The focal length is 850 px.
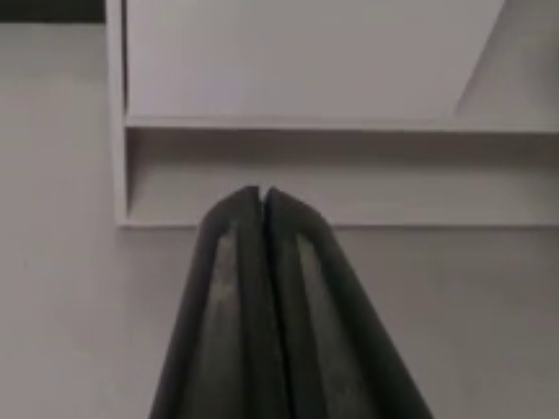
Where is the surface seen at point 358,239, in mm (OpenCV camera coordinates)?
(71, 29, 803)

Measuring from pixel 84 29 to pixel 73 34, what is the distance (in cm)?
1.3

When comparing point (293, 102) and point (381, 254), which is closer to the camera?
point (293, 102)

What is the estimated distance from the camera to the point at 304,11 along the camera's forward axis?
60.0cm

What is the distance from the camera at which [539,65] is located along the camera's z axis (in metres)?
0.749

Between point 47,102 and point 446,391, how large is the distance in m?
0.472

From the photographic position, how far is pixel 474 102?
2.357ft

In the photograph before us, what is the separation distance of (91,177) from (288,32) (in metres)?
0.280

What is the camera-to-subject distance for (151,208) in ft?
2.516

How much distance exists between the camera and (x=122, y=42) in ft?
1.941

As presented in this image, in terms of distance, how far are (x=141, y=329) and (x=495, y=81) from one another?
36.8 centimetres

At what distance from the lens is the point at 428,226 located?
825 millimetres

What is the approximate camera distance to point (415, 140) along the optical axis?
0.828 m

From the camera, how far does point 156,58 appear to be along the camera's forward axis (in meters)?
0.613

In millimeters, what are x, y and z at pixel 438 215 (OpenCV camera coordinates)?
(148, 7, 819)

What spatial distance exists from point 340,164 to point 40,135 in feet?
0.962

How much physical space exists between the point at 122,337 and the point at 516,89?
39.5 cm

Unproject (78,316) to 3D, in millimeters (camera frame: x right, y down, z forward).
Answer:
(-178, 94, 722)

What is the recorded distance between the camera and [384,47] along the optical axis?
64.3cm
